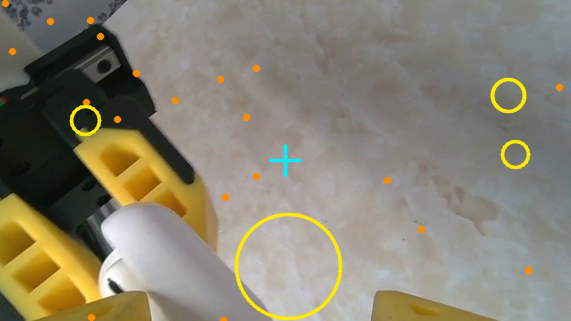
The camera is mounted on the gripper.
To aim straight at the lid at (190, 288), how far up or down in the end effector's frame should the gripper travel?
up 0.3 in

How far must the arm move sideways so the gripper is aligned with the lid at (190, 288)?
left 0.6 in

